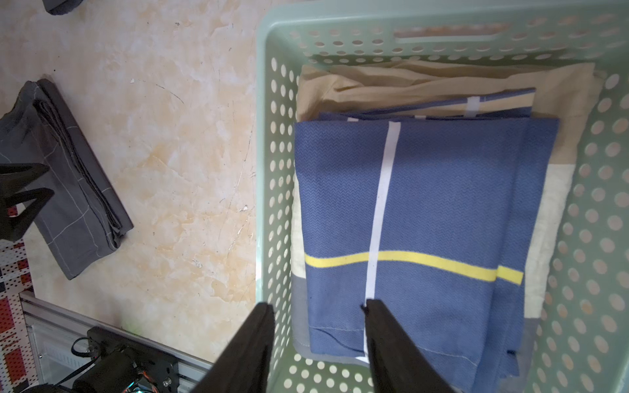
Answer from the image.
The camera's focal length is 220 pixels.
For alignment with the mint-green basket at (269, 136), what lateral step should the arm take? About 37 millimetres left, I think.
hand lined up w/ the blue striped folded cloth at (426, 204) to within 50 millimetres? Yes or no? No.
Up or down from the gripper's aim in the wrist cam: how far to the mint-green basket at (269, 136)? Move 48 millimetres up.
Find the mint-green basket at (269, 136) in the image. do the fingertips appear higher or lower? The fingertips are lower in the image.
